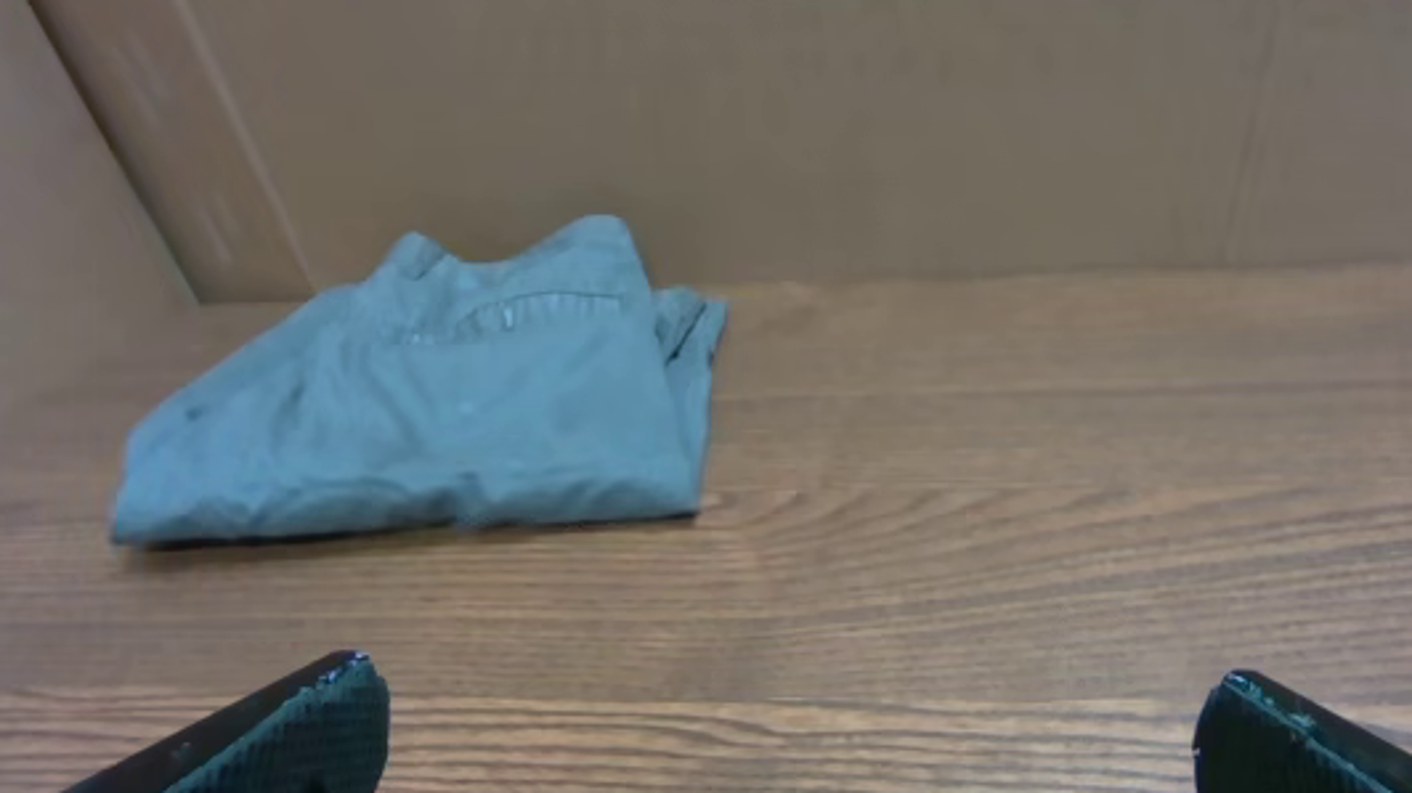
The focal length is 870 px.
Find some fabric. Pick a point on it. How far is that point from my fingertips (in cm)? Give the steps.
Where the fingertips would meet: pixel (789, 704), depth ≈ 9.5 cm
Fabric: pixel (473, 393), depth ≈ 43.9 cm
Ahead = object depth - fingertip depth = 43.9 - 9.5 = 34.4 cm
Right of the fingertips ≈ -16.5 cm
Down from the fingertips ≈ -3.7 cm
Distance = sqrt(ahead^2 + right^2 + down^2) = sqrt(34.4^2 + (-16.5)^2 + (-3.7)^2) = 38.3 cm
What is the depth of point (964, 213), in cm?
57.6
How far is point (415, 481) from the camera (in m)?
0.380
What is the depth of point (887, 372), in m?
0.493
